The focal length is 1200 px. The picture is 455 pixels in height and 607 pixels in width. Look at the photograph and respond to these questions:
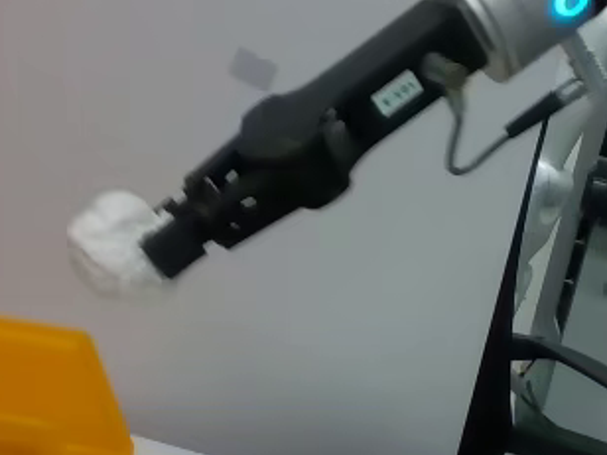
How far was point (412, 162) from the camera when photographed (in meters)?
0.818

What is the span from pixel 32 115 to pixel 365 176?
0.228 metres

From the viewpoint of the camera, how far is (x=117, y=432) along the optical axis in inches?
24.40

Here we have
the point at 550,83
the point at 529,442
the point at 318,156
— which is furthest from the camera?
the point at 529,442

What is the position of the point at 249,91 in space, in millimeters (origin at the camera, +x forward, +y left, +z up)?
(817, 36, 92)

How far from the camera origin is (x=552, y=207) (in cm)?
227.6

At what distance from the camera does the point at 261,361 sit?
33.53 inches

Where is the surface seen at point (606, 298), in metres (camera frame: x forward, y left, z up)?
(2.456, -0.626, -0.147)

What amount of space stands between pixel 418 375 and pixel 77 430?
298 mm

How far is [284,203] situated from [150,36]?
0.951 ft

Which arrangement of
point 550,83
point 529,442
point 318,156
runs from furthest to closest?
point 529,442, point 550,83, point 318,156

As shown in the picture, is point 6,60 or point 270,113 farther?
point 6,60

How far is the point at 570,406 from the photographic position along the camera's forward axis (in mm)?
2509

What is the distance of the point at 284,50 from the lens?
810 mm

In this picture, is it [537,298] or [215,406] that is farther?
[537,298]

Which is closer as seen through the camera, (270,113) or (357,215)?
(270,113)

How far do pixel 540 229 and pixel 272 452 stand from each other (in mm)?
1515

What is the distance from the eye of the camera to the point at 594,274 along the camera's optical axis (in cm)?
245.1

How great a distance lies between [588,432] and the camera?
2.507 metres

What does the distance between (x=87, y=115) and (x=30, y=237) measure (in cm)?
9.5

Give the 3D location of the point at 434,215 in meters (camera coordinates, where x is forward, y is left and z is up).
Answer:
(0.825, -0.090, 0.008)

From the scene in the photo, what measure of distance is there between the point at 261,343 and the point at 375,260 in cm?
10.1

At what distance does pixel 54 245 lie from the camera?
84.5 cm
